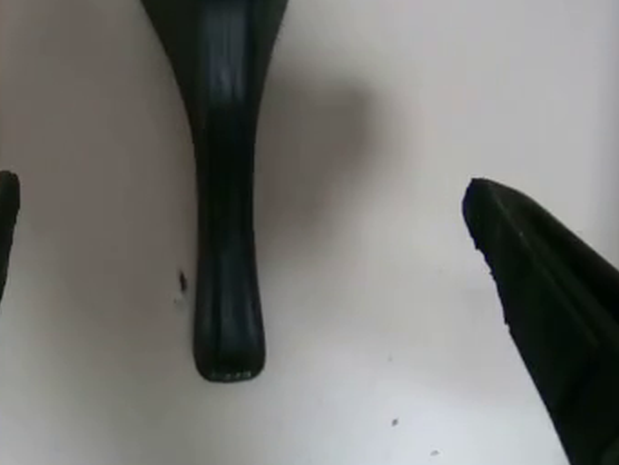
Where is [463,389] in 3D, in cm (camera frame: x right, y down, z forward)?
(4.9, 5.2, 21.1)

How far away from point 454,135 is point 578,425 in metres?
0.127

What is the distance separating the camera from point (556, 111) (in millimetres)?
222

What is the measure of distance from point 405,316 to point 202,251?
0.235ft

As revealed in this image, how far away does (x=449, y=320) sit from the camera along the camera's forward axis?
210mm

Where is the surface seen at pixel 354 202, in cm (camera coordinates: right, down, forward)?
(1.4, -1.0, 20.2)

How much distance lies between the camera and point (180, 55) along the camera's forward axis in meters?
0.173

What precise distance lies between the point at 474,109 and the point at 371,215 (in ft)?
0.169

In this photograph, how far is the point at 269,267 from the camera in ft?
0.635

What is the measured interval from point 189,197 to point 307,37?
0.218 feet

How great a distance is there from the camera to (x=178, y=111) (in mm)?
187

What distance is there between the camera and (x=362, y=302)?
0.202 meters

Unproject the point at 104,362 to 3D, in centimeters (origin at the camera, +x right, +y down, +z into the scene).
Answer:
(-6.4, 4.1, 18.0)

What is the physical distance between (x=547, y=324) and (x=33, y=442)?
150mm

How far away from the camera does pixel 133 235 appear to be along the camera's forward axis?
0.182 m

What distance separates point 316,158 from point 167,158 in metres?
0.049

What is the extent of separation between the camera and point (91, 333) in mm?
179

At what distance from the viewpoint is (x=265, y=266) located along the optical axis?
0.634 ft
